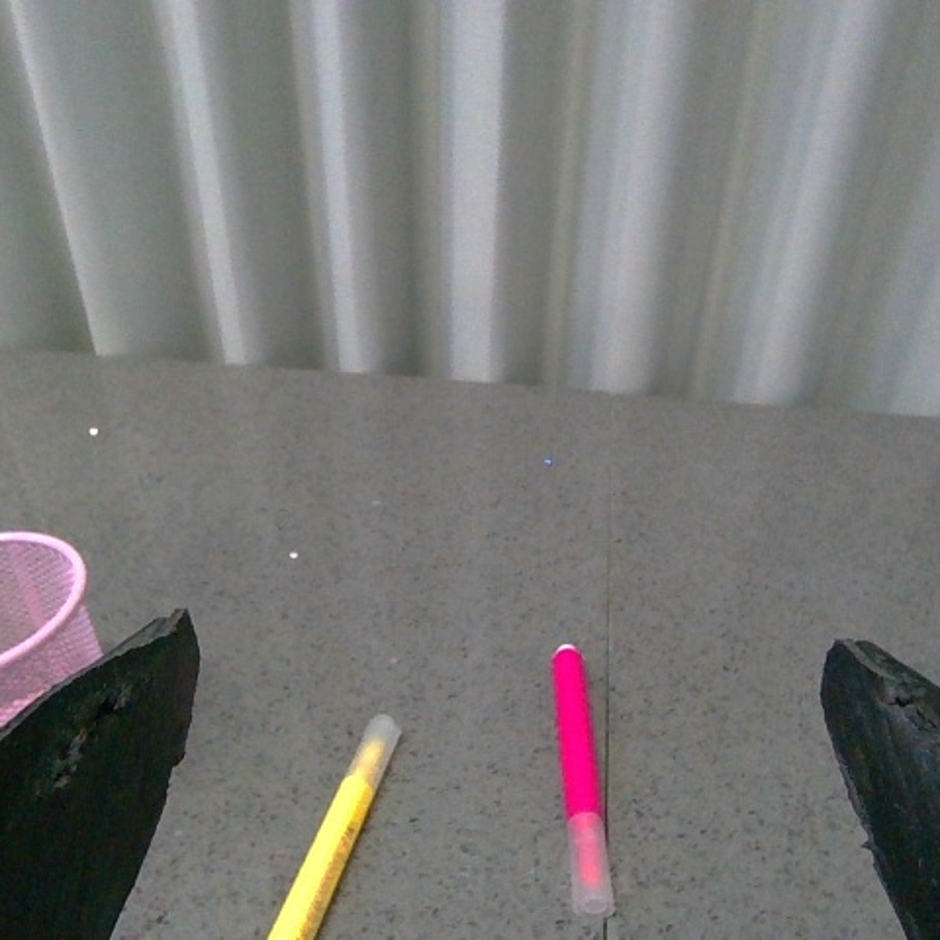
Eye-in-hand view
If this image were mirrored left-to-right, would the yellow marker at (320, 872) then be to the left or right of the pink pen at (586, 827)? right
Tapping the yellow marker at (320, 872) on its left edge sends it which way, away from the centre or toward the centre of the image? toward the centre
